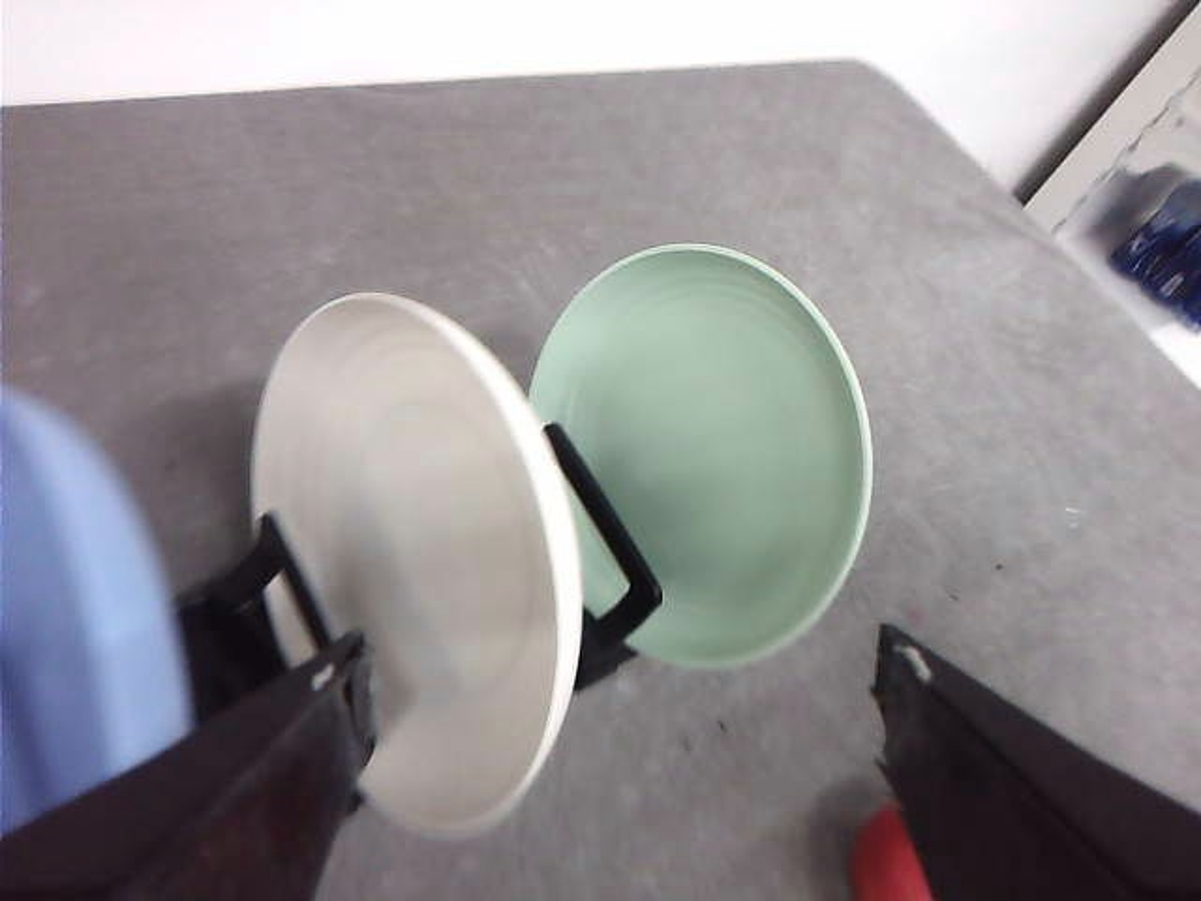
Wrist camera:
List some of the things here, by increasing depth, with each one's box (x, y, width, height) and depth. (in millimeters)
1. blue plate: [0, 389, 191, 443], 203 mm
2. white plate: [251, 295, 331, 542], 358 mm
3. green plate: [531, 244, 340, 422], 423 mm

